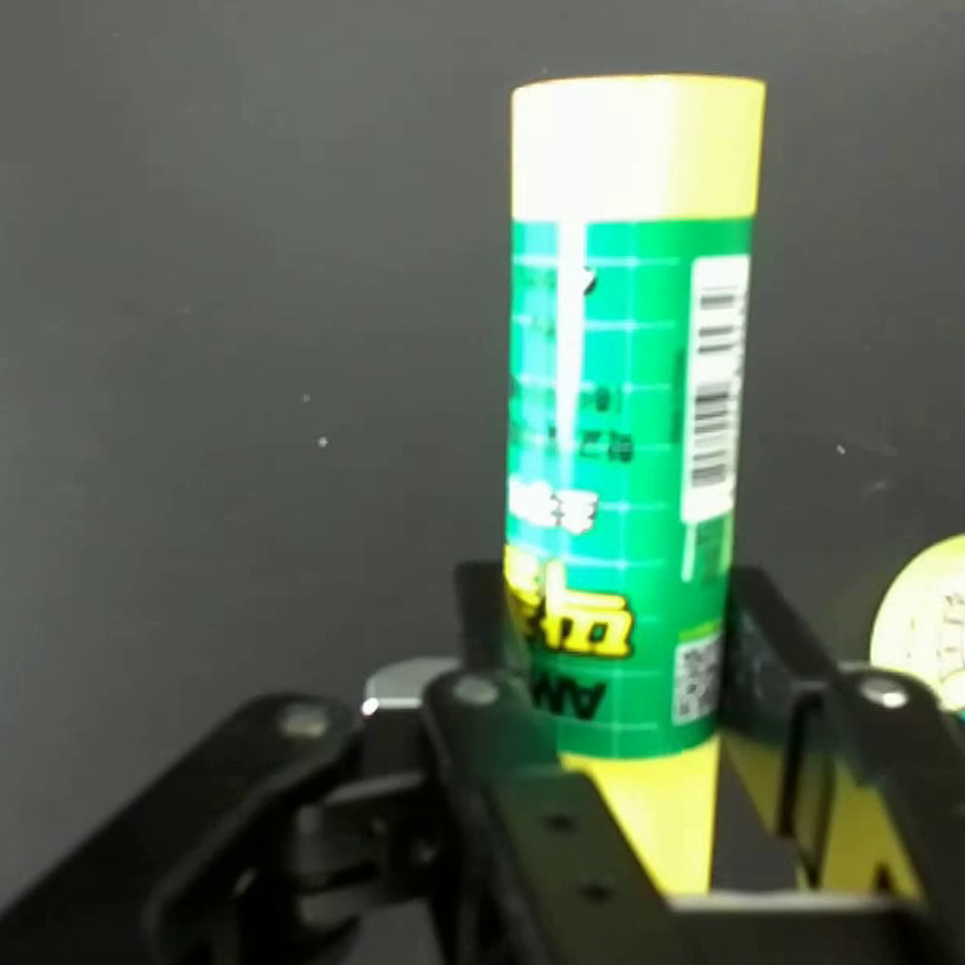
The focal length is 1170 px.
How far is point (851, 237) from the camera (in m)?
0.357
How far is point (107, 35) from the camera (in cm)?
31.5
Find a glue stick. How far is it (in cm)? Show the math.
Position in the image: (633, 414)
Edges: (506, 481), (736, 485)
Size in the image = √((736 − 506)² + (485 − 481)²) = 230 px
Physical size ≈ 3.1 cm
Depth = focal length × physical size ÷ size in the image = 1170 × 3.1 ÷ 230 = 15.8 cm
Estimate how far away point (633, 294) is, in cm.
14.3
